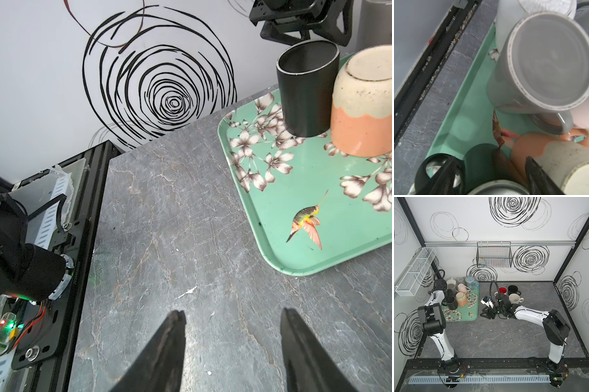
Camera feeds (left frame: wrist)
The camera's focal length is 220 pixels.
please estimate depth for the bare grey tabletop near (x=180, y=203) 36.2 cm.
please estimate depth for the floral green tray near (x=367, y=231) 21.2 cm.
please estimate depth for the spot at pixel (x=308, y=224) 24.6 cm.
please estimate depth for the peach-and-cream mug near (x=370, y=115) 21.1 cm.
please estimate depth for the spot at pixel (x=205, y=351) 23.1 cm.
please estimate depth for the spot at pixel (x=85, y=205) 46.6 cm.
